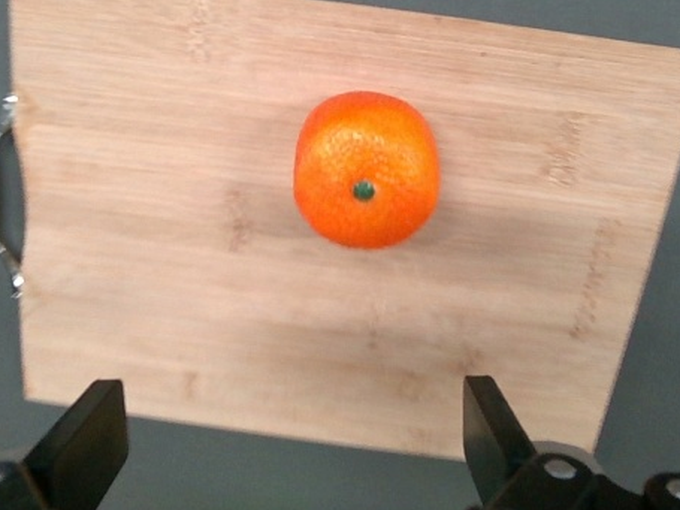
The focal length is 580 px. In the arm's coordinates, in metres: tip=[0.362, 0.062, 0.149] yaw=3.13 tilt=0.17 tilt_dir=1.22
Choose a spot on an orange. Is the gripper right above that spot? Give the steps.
Orange: pixel (366, 153)
Going straight down, the gripper lands at: (328, 249)
Error right in the picture ≈ 0.020 m
Error up in the picture ≈ 0.060 m
Picture right, in the arm's axes = (cos(yaw), sin(yaw)) = (cos(3.13), sin(3.13)) = (-1.000, 0.012)
Picture up, in the arm's axes = (-sin(yaw), cos(yaw)) = (-0.012, -1.000)
Move = error right × picture right + error up × picture up = 0.020 × (-1.000, 0.012) + 0.060 × (-0.012, -1.000) = (-0.021, -0.060) m
Goal = tip + move = (0.362, 0.062) + (-0.021, -0.060) = (0.341, 0.002) m
Length of the move = √((-0.021)² + (-0.060)²) = 0.064 m
Lined up (within 0.02 m)? 0.064 ≥ 0.02, so no
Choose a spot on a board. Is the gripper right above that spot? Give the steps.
Board: pixel (181, 278)
Going straight down, the gripper lands at: (328, 249)
Error right in the picture ≈ -0.080 m
Error up in the picture ≈ -0.017 m
Picture right, in the arm's axes = (cos(yaw), sin(yaw)) = (cos(3.13), sin(3.13)) = (-1.000, 0.012)
Picture up, in the arm's axes = (-sin(yaw), cos(yaw)) = (-0.012, -1.000)
Move = error right × picture right + error up × picture up = -0.080 × (-1.000, 0.012) + (-0.017) × (-0.012, -1.000) = (0.080, 0.016) m
Goal = tip + move = (0.362, 0.062) + (0.080, 0.016) = (0.442, 0.078) m
Length of the move = √(0.080² + 0.016²) = 0.082 m
Lined up (within 0.02 m)? 0.082 ≥ 0.02, so no
